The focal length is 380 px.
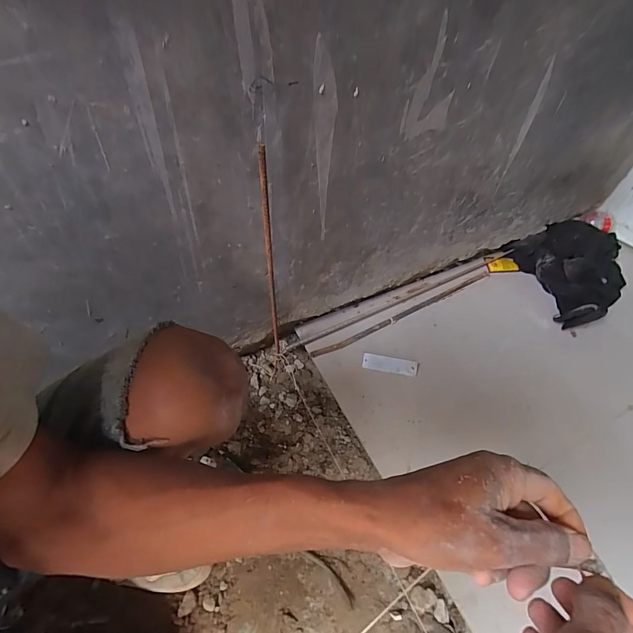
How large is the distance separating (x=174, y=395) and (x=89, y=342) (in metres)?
0.28

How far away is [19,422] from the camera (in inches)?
8.91

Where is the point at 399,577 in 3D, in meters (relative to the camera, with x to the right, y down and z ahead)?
(0.120, 0.378, 0.547)

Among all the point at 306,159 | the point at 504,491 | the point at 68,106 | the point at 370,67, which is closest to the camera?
the point at 504,491

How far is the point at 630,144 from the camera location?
743 millimetres

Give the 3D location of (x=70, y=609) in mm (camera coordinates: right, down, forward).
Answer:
(-336, 399, 517)

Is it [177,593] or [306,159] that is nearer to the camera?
[306,159]

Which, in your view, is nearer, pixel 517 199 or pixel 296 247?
pixel 296 247

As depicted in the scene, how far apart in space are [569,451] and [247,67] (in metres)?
0.71

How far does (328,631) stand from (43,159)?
650 millimetres

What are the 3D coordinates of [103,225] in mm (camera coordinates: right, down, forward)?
(-215, -93, 383)

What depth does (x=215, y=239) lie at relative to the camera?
0.46 m

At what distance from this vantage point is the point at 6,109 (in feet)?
0.93

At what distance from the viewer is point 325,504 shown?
22.7 cm

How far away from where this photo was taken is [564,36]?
0.47m

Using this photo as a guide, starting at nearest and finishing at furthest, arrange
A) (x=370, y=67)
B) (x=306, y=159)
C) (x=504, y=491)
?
(x=504, y=491) < (x=370, y=67) < (x=306, y=159)

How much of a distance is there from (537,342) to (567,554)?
0.59m

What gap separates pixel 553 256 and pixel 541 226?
99 millimetres

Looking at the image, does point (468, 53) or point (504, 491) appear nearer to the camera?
point (504, 491)

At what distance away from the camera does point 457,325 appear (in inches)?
29.59

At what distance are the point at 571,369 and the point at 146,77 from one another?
2.568 ft

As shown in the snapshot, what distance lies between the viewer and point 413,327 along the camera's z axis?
745 millimetres

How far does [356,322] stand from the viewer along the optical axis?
74.5 cm
